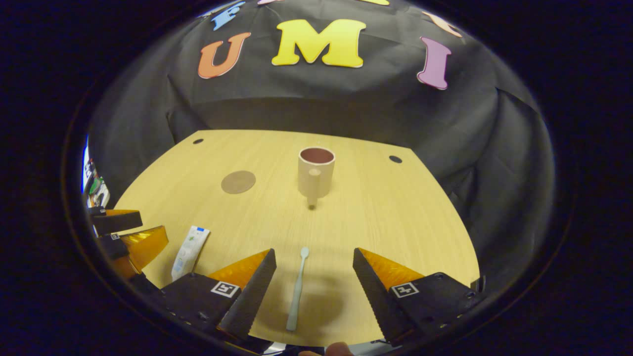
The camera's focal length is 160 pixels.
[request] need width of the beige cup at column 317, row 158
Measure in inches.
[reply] Probably around 2.7 inches.
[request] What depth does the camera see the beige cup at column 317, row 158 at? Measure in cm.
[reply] Roughly 36.2 centimetres.
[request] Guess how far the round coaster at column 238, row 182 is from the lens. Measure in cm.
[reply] Maybe 39.2 centimetres.
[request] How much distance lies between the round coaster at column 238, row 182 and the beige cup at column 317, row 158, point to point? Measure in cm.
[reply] Roughly 21.4 centimetres.
